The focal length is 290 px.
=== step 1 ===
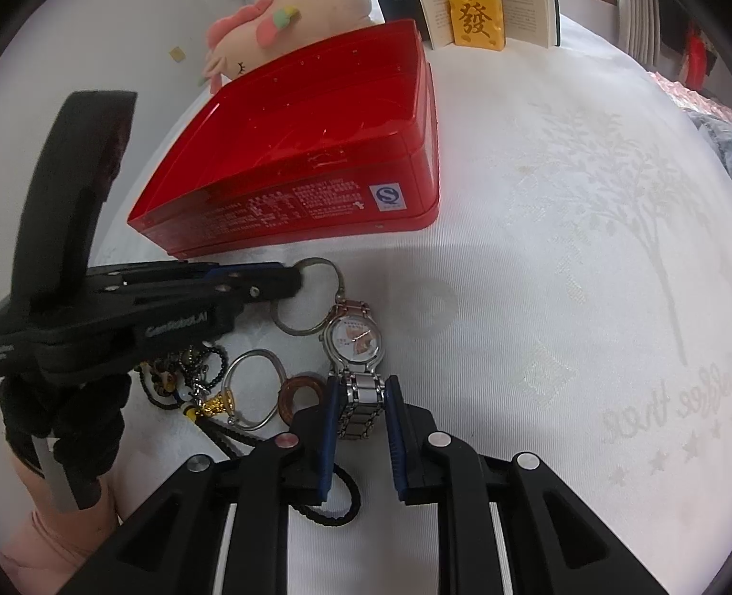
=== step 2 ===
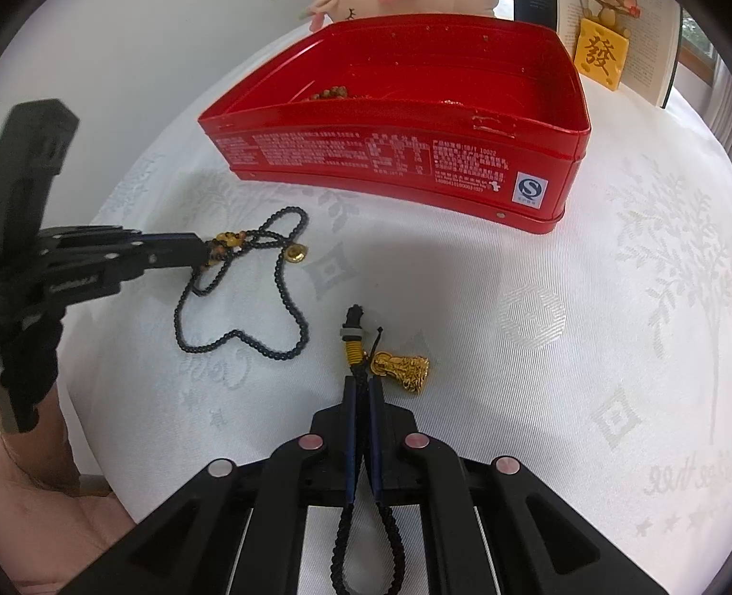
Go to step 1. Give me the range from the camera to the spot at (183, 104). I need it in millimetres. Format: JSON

{"estimate_mm": 550}

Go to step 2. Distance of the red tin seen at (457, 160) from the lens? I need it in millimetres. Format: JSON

{"estimate_mm": 121}

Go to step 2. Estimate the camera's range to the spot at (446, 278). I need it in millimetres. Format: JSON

{"estimate_mm": 139}

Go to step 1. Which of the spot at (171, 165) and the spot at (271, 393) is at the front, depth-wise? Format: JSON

{"estimate": "spot at (271, 393)"}

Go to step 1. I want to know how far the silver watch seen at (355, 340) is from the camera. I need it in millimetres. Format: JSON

{"estimate_mm": 139}

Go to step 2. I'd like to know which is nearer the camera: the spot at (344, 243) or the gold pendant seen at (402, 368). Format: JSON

{"estimate": "gold pendant seen at (402, 368)"}

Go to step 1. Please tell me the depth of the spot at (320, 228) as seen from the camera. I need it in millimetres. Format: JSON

{"estimate_mm": 174}

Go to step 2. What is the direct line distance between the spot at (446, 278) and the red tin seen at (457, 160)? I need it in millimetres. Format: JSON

{"estimate_mm": 57}

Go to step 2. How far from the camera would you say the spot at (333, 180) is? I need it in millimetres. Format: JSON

{"estimate_mm": 175}

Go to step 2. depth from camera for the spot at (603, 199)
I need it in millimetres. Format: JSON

{"estimate_mm": 134}

